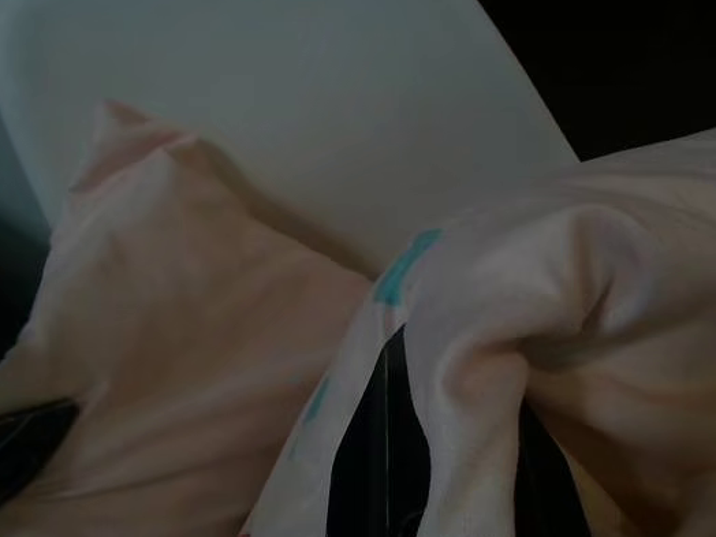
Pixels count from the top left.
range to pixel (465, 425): 69mm
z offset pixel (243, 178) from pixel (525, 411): 272mm
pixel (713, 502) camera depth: 96mm
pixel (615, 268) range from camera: 82mm
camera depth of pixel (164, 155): 295mm
